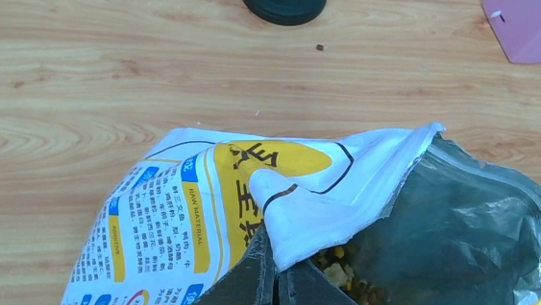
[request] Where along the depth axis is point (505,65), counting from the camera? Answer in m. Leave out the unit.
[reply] 0.537
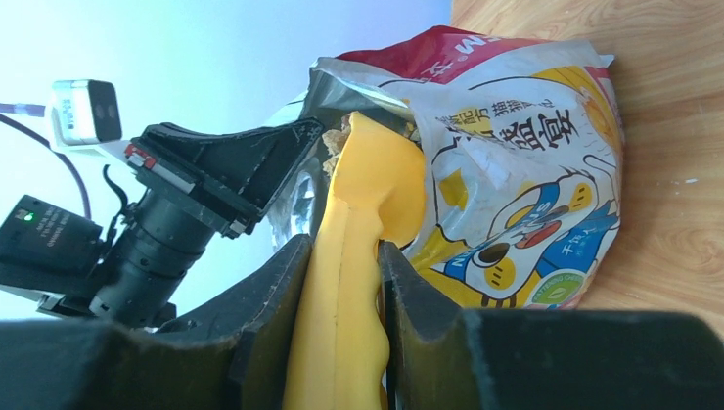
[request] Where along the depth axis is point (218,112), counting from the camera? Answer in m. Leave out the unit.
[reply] 0.788
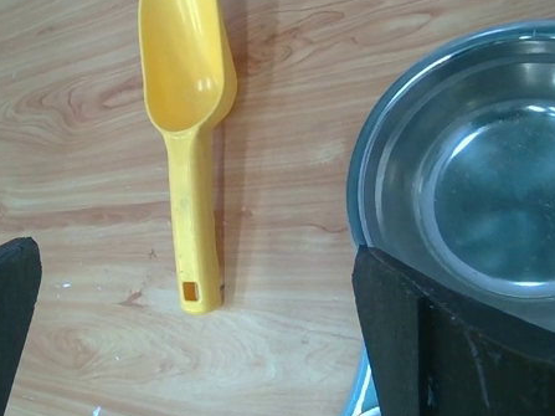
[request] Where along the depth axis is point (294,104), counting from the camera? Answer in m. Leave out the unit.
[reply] 0.330
